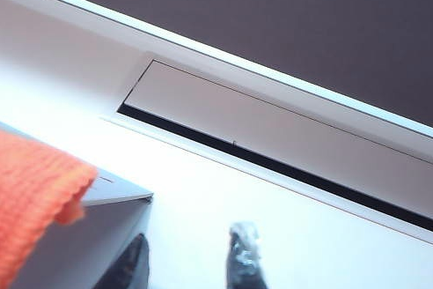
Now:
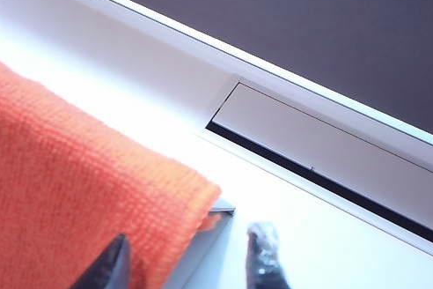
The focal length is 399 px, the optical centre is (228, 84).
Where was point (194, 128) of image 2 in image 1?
[101, 113]
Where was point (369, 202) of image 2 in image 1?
[293, 171]
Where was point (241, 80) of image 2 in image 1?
[156, 58]
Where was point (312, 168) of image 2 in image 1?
[234, 142]
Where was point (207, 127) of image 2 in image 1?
[118, 110]
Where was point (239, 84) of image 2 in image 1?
[154, 62]
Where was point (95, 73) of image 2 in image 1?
out of view
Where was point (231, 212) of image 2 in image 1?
[148, 199]
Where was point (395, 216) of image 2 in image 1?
[320, 182]
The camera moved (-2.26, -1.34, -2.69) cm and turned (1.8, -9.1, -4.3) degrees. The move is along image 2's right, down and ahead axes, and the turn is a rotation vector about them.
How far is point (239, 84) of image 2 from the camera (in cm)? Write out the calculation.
In image 1: (154, 62)
Lens distortion: small
Without the rotation = (154, 62) rotated by (-1.8, 9.1, 4.3) degrees = (220, 72)
Disparity in x = 220 - 239 = -19 px
Pixels from centre = 220 - 228 = -8 px
Depth = (focal length × move right - pixels from centre × move ahead) / disparity = (399 × (-2.26) - (-8) × (-2.69)) / (-19) = (-901.74 - 21.52) / (-19) = -923.26 / (-19) = 48.6 cm
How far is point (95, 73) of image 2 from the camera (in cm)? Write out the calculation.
In image 1: out of view, so can't triangulate
Depth by eye ≈ 46.0 cm
